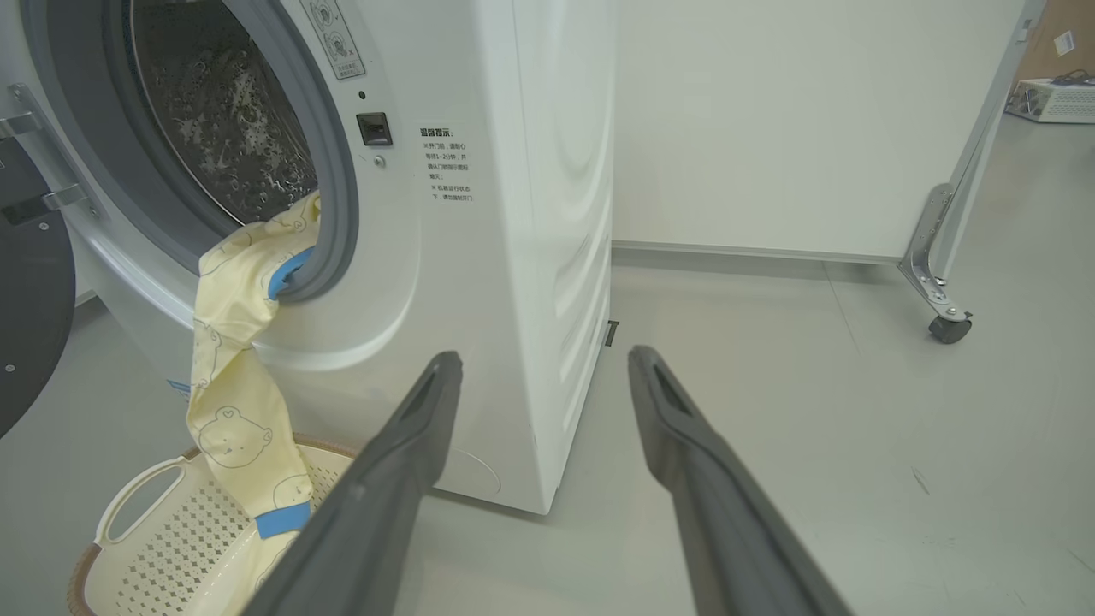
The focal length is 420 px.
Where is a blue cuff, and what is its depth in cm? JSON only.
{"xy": [291, 266], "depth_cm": 40.2}
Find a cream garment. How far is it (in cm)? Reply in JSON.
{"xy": [237, 416], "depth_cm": 44.6}
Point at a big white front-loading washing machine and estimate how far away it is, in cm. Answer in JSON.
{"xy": [203, 108], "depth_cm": 50.5}
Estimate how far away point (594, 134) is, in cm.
48.0
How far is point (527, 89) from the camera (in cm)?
28.2
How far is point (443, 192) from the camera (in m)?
0.278
